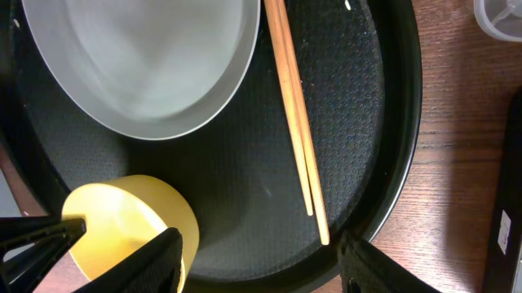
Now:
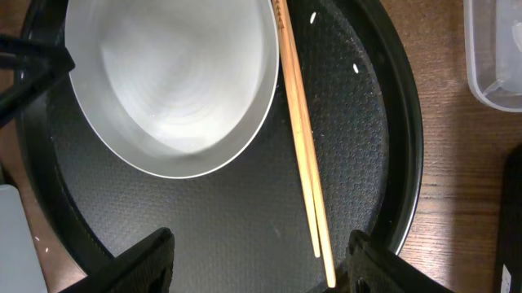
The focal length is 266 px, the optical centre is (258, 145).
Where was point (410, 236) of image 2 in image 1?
[406, 189]
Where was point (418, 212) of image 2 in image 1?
[415, 162]
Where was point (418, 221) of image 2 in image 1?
[415, 172]
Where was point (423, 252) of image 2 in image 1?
[420, 204]
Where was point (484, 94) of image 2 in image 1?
[493, 23]
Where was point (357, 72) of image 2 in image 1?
[349, 8]
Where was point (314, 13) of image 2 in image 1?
out of view
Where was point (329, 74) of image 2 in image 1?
[317, 13]
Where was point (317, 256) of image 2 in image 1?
[310, 215]
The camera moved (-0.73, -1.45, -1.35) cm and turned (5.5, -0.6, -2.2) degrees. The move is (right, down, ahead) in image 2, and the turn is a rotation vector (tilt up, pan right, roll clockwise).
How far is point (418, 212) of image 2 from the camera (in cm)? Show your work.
In image 1: (415, 162)
Lens distortion: small
With the camera's turn undone = (415, 162) rotated by (-5.5, 0.6, 2.2) degrees = (419, 194)
Shift in y = 194 - 212 = -18 px
Pixels from centre = 194 - 145 = 49 px
Depth = (focal length · move down - pixels from centre · move ahead) / shift = (266 · (-1.45) - 49 · (-1.35)) / (-18) = (-385.7 - (-66.15)) / (-18) = -319.55 / (-18) = 17.8 cm
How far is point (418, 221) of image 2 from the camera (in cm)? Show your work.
In image 1: (415, 172)
Lens distortion: small
With the camera's turn undone = (415, 172) rotated by (-5.5, 0.6, 2.2) degrees = (420, 205)
Shift in y = 205 - 221 = -16 px
Pixels from centre = 205 - 145 = 60 px
Depth = (focal length · move down - pixels from centre · move ahead) / shift = (266 · (-1.45) - 60 · (-1.35)) / (-16) = (-385.7 - (-81)) / (-16) = -304.7 / (-16) = 19.0 cm
